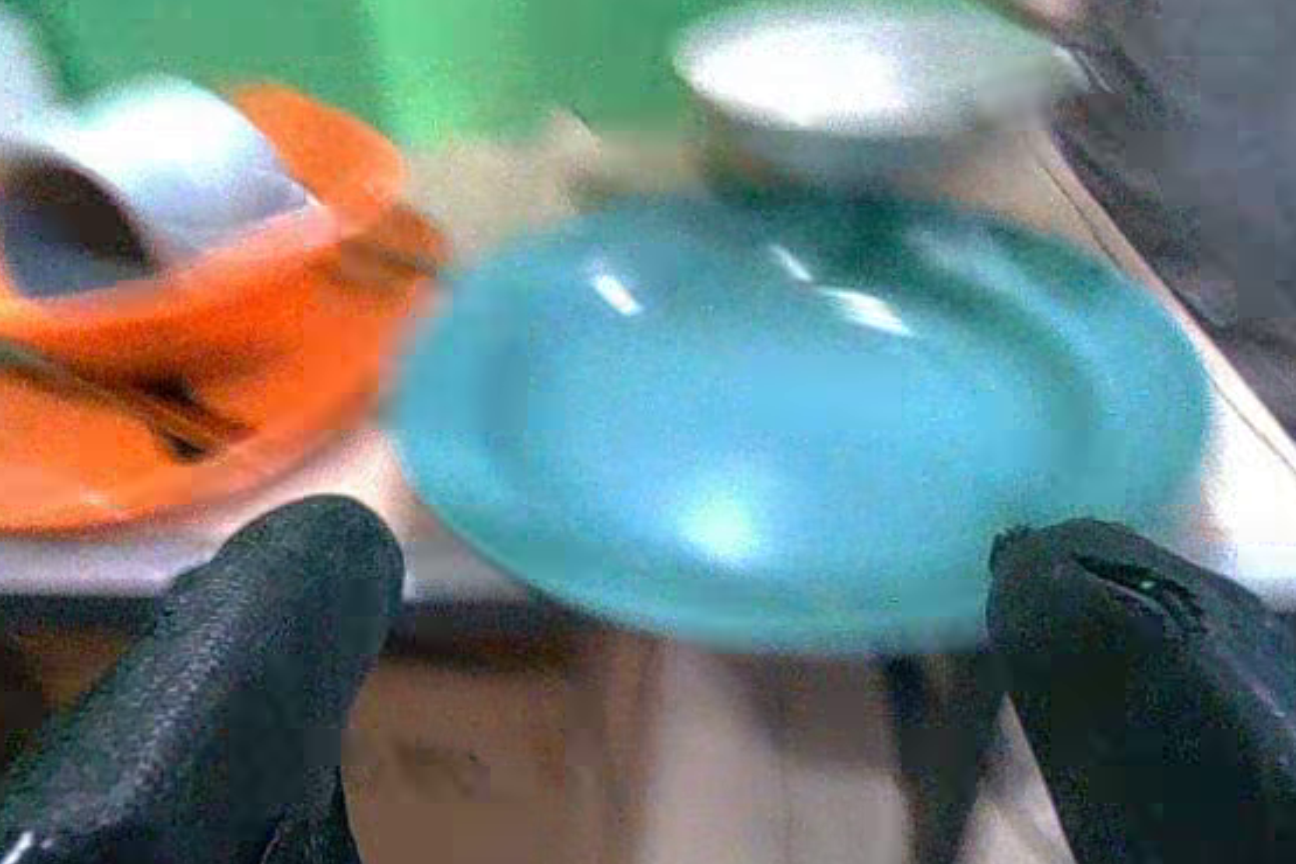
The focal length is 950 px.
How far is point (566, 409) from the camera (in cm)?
29.7
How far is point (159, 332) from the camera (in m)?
0.287
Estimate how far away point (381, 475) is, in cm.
28.7
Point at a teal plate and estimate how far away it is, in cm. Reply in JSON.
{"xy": [750, 426], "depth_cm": 29.0}
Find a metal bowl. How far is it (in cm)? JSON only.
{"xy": [844, 87], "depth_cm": 43.0}
